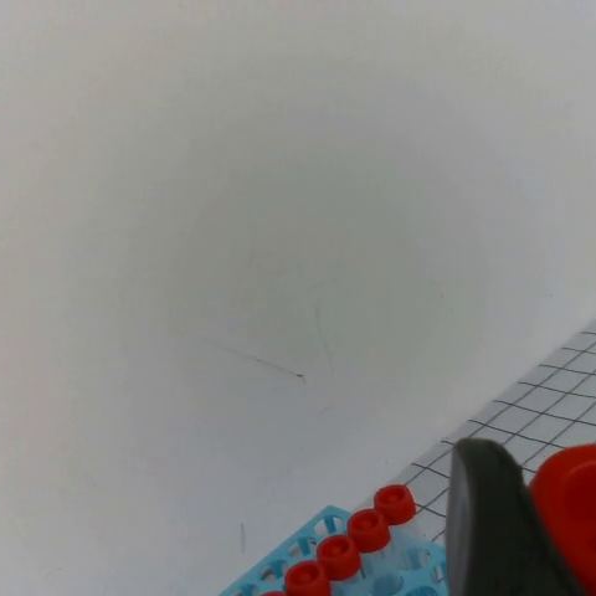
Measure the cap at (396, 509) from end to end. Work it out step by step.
Real size ≈ 3.0 cm
Edge pixels: (388, 485), (401, 523)
Size in the image = √((401 − 388)² + (523 − 485)²) = 40 px
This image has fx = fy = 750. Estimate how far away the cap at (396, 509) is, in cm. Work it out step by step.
Depth = focal length × real size / size in the image = 750 × 3.0 / 40 = 56.2 cm
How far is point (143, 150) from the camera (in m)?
0.563
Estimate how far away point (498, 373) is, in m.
0.864
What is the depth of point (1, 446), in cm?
52.8
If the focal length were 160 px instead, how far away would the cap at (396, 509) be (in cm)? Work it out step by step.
Depth = focal length × real size / size in the image = 160 × 3.0 / 40 = 12.0 cm
